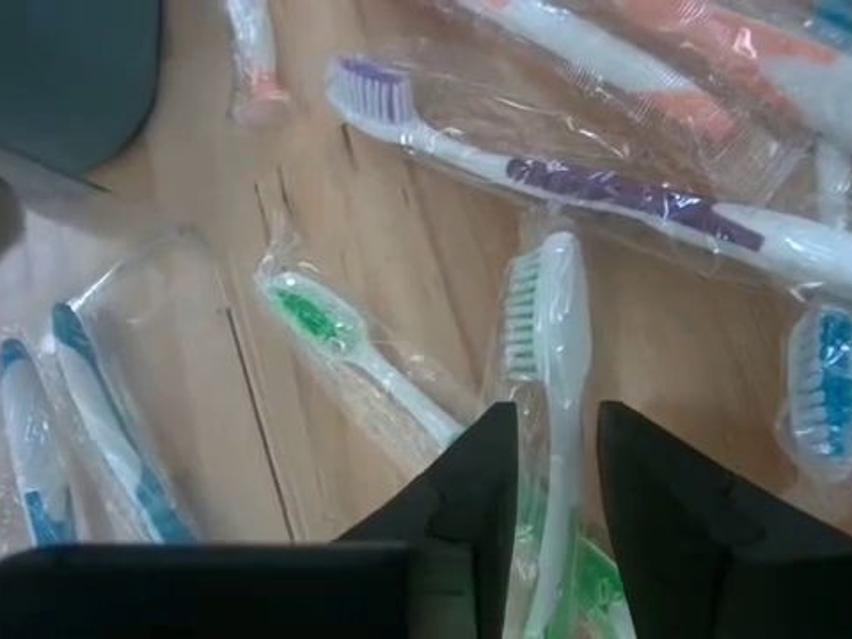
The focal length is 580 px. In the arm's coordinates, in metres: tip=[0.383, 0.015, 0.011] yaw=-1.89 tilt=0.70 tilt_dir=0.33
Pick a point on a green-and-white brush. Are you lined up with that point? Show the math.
Green-and-white brush: pixel (545, 380)
Where the gripper would land, going straight down: (587, 426)
Offset right in the picture ≈ -0.009 m
Offset up in the picture ≈ 0.010 m
Picture right, in the arm's axes = (cos(yaw), sin(yaw)) = (cos(-1.89), sin(-1.89)) = (-0.314, -0.949)
Picture up, in the arm's axes = (-sin(yaw), cos(yaw)) = (0.949, -0.314)
Move = offset right · picture right + offset up · picture up = -0.009 · (-0.314, -0.949) + 0.010 · (0.949, -0.314) = (0.012, 0.005) m
Target = tip + move = (0.383, 0.015) + (0.012, 0.005) = (0.395, 0.020) m
Distance to move = √(0.012² + 0.005²) = 0.013 m
Lined up (within 0.02 m)? 0.013 < 0.02, so yes
